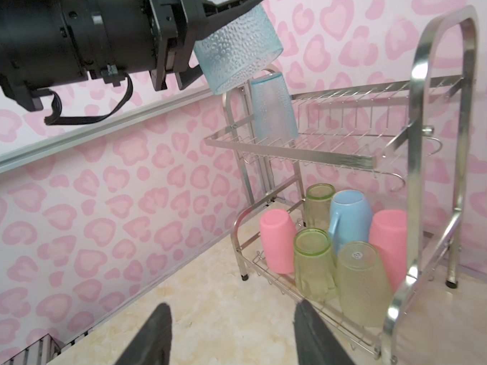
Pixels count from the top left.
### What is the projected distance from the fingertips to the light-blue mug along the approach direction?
about 30.2 cm

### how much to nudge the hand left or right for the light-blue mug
22.2 cm right

